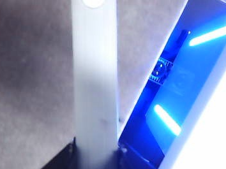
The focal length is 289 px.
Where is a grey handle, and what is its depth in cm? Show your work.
Position in the image: (95, 98)
Edge pixels: (74, 92), (117, 91)
Size in pixels = √((117 - 74)² + (92 - 91)²) = 43 px
True size ≈ 1.7 cm
Depth = focal length × true size / size in pixels = 289 × 1.7 / 43 = 11.4 cm
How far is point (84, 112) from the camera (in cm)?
11.5
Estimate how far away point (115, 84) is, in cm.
11.5
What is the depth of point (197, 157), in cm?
23.2
